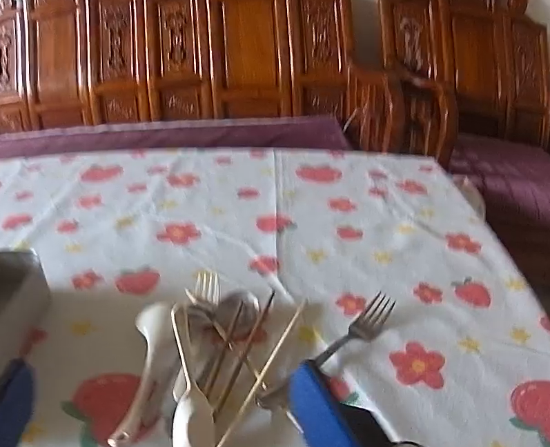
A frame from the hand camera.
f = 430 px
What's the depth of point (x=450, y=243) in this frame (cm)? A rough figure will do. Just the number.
54

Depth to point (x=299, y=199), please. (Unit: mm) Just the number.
632

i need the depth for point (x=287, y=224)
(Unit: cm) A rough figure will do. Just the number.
56

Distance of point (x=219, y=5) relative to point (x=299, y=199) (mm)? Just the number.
988

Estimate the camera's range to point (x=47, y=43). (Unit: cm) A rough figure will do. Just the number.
132

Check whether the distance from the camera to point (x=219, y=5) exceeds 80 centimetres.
yes

